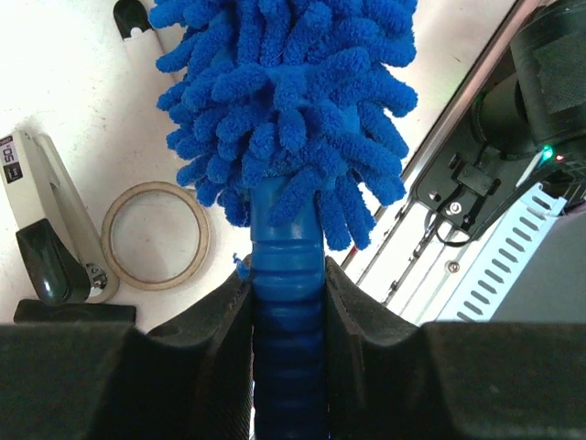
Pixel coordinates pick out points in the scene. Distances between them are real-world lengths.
Point (204, 51) lies at a distance from point (399, 144) of about 2.7 inches.
From the camera's viewpoint, the closer of point (341, 315) and point (399, 144) is point (341, 315).
The estimated depth of point (37, 319) from the camera is 11.9 inches.
Point (170, 42) lies at roughly 12.3 inches from the camera.
The camera is separated from point (51, 302) by 10.0 inches.
